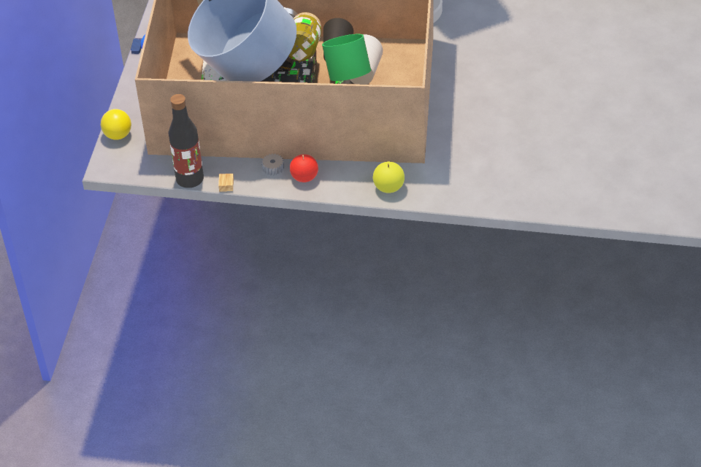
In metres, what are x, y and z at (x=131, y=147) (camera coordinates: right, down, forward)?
(-0.478, -0.188, 3.661)

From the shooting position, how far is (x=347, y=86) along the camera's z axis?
11.311 ft

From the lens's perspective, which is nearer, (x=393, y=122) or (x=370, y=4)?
(x=393, y=122)

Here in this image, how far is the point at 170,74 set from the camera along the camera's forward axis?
3.810m

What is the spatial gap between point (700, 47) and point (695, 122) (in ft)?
0.811

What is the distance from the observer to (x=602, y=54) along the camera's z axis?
380.9 centimetres

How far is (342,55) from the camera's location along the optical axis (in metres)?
3.500

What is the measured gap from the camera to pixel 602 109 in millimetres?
3689

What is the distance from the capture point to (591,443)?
3978mm

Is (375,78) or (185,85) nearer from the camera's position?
(185,85)

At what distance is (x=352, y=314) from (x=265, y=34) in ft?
3.446

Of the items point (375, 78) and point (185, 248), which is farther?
point (185, 248)

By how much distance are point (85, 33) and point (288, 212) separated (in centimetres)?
74.0

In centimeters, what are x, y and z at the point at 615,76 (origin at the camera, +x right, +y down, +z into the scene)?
(59.1, -35.0, 375.7)

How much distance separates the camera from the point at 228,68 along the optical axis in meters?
3.468

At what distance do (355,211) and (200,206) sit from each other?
1.086 metres

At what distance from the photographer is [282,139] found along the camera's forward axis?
3.577 metres

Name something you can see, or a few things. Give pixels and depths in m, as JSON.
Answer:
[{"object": "jar", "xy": [306, 36], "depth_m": 3.564}, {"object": "plug", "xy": [136, 46], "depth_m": 3.866}]
